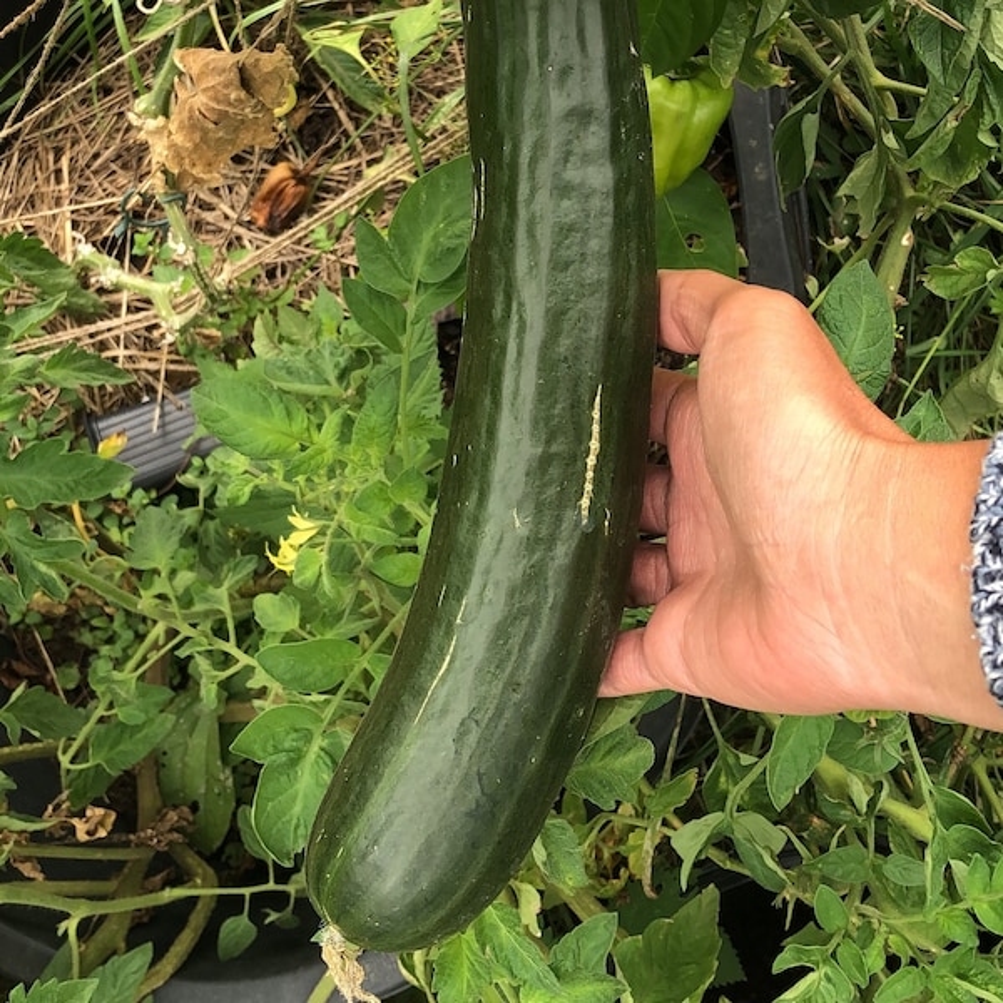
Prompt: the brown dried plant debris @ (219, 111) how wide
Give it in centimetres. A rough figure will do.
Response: about 6 centimetres

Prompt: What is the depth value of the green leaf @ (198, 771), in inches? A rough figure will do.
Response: about 32 inches

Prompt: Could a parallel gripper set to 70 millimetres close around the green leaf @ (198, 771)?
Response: yes

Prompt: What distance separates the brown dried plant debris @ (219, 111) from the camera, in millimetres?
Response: about 811 millimetres

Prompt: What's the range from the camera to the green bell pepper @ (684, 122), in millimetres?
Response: about 765 millimetres

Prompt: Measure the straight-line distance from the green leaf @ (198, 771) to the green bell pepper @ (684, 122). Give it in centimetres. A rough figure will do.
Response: about 41 centimetres

